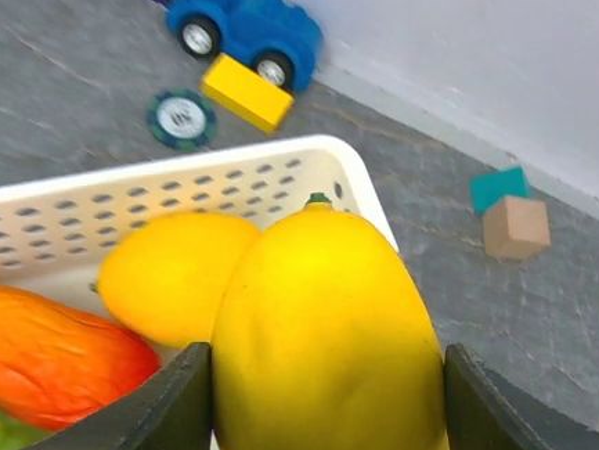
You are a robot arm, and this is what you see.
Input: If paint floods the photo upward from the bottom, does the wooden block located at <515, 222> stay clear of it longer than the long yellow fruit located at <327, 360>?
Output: Yes
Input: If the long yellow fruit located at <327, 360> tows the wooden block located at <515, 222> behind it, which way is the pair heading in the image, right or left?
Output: Left
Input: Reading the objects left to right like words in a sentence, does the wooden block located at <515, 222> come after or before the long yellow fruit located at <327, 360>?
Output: After
